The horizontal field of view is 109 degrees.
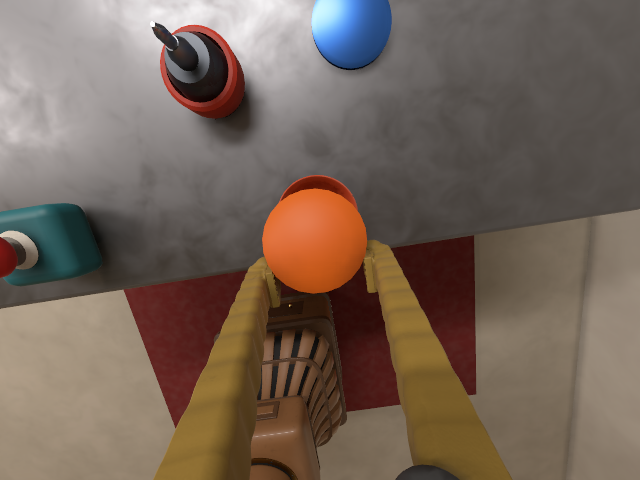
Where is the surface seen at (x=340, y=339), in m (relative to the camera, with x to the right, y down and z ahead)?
(0.121, 0.589, 1.368)

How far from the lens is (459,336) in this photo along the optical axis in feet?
4.487

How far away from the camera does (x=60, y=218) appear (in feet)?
1.049

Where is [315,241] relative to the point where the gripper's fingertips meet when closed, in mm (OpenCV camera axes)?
(-4, -28, -44)

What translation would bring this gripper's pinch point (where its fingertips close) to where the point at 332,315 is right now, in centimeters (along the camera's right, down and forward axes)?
(6.6, 37.5, 100.5)

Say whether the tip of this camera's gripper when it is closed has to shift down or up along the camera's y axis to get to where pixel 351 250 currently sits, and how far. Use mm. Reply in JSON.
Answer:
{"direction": "up", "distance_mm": 20}

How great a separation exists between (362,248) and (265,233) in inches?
3.28

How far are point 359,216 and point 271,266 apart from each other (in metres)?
0.086

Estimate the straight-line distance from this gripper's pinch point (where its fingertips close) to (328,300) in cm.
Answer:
102.4

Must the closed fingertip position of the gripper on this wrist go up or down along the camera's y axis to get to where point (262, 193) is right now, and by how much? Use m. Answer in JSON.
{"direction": "up", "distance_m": 0.101}

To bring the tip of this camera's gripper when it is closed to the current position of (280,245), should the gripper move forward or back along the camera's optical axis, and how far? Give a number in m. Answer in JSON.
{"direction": "back", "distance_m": 0.044}

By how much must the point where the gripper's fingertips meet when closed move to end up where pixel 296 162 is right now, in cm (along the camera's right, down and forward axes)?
(-3.6, -14.6, 11.7)

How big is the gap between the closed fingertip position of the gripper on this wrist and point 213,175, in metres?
0.239

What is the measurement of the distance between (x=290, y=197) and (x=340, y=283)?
0.085 metres

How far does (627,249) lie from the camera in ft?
3.615

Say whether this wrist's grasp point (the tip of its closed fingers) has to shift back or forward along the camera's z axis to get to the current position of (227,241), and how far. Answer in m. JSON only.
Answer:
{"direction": "forward", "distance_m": 0.143}

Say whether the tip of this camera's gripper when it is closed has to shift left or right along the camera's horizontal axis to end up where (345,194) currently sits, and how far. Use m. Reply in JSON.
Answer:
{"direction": "right", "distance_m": 0.035}

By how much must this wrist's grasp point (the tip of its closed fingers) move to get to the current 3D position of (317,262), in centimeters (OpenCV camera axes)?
(-0.3, -1.1, -4.5)

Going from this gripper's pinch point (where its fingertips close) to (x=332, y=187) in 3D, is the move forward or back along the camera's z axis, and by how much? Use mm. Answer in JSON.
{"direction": "forward", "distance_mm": 103}

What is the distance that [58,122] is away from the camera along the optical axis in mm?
335
